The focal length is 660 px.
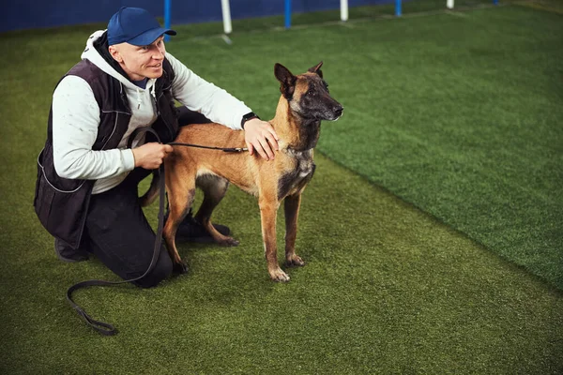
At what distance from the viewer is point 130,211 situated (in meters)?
3.01

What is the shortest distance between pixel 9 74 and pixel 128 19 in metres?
3.85

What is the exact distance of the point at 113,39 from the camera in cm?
267

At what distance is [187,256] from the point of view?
10.5ft

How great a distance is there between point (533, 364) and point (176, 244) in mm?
1765

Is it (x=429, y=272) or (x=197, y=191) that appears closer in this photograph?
(x=429, y=272)

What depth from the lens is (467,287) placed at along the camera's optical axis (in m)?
2.93

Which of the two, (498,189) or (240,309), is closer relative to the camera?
(240,309)

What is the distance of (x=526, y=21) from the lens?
25.4 feet

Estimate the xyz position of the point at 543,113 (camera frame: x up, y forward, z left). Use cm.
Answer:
(56, 502, -199)

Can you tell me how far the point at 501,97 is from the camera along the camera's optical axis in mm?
5406

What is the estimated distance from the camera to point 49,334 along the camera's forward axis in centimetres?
263

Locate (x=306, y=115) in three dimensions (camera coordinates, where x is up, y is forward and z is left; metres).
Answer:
(0.29, 2.70, -0.10)

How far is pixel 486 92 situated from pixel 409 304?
3.23 m

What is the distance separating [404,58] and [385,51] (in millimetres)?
313

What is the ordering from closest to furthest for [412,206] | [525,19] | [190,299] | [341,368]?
[341,368]
[190,299]
[412,206]
[525,19]

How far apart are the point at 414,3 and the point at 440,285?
261 inches

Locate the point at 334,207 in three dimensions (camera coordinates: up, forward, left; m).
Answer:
(-0.11, 3.70, -0.30)

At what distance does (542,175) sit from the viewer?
402cm

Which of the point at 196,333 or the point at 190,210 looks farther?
the point at 190,210

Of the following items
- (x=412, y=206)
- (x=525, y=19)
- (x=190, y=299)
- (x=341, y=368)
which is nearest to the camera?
(x=341, y=368)

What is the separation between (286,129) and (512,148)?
226 cm

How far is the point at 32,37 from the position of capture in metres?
7.26
